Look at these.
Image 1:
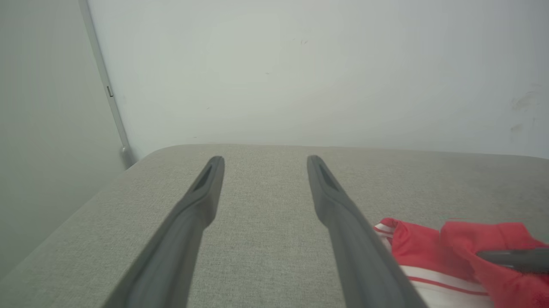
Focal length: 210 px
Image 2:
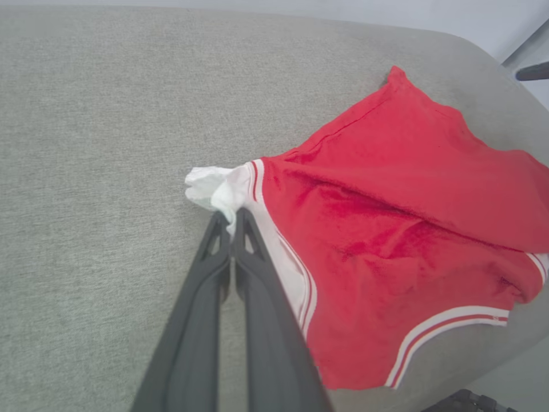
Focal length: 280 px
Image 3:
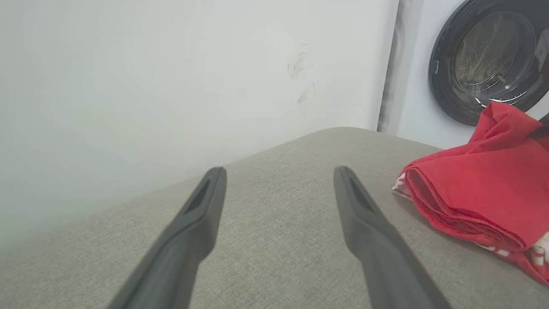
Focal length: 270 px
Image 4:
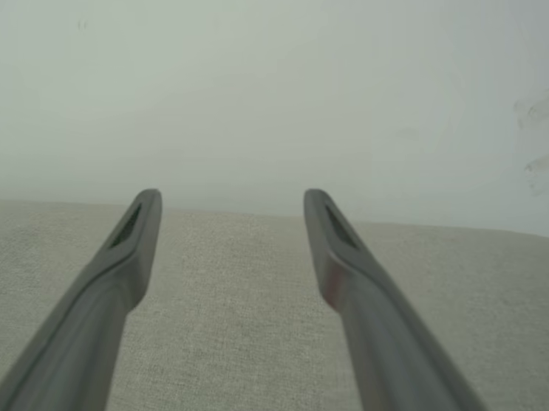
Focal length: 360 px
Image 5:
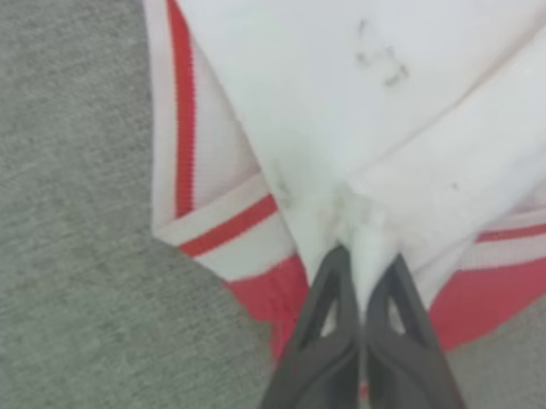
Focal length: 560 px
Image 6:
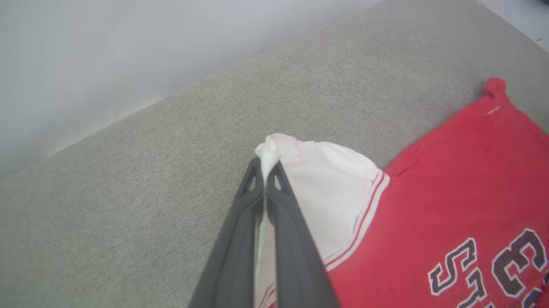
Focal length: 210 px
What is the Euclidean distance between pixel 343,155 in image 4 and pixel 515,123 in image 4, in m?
0.260

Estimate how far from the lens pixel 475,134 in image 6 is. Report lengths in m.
0.258

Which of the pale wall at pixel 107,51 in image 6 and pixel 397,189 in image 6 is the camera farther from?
pale wall at pixel 107,51 in image 6

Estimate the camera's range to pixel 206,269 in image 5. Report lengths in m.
0.123

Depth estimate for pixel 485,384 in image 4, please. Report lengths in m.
0.285

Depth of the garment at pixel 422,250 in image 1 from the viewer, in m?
0.231

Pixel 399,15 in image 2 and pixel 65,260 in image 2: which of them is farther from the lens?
pixel 399,15 in image 2

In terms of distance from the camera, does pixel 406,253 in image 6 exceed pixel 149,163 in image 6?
No.

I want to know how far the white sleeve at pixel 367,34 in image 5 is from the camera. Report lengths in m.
0.116

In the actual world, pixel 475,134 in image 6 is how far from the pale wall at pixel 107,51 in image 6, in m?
0.542

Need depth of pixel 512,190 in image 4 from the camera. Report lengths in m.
0.641

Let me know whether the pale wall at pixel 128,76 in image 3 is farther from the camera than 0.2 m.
Yes.

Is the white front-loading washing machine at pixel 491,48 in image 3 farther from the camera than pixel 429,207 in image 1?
Yes.

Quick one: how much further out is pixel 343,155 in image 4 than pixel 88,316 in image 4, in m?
0.570

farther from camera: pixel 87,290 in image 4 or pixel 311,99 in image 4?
pixel 311,99 in image 4

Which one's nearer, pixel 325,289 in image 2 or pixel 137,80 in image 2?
pixel 325,289 in image 2

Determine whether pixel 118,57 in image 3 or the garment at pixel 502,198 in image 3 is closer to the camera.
garment at pixel 502,198 in image 3

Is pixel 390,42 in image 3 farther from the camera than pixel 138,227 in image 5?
Yes.

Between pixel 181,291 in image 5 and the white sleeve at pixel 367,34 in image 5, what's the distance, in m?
0.066

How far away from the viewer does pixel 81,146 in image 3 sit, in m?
0.456

